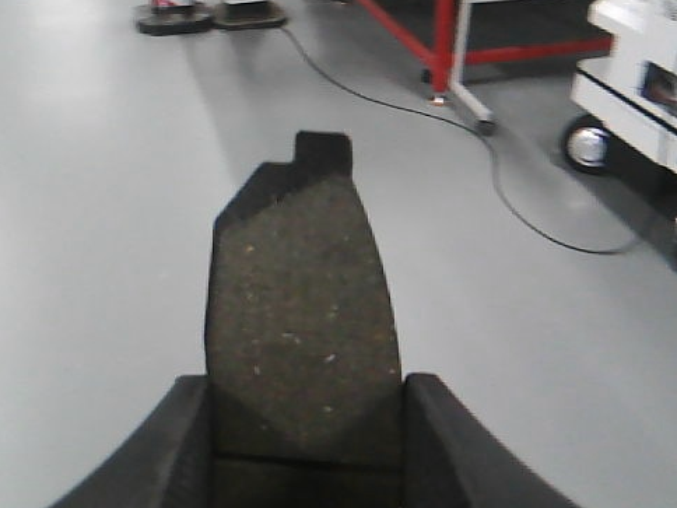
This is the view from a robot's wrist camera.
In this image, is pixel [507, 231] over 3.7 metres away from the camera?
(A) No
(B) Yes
A

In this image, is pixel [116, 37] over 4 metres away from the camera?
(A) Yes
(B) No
B

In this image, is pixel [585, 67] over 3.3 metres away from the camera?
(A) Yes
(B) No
B

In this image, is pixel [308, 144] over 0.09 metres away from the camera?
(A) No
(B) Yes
B

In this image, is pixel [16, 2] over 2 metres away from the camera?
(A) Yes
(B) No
A

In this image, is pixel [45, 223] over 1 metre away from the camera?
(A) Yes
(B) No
A

